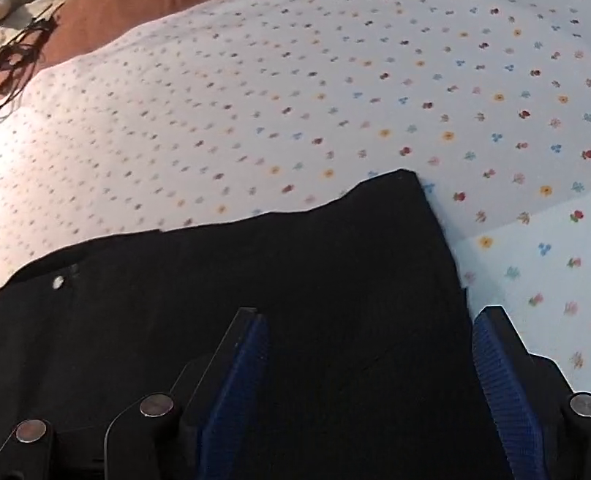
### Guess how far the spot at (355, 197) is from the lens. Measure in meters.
approx. 0.253 meters

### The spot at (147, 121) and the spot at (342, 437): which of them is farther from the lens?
the spot at (147, 121)

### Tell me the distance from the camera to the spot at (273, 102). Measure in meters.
approx. 0.358 meters

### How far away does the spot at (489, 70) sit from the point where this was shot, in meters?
approx. 0.275 meters

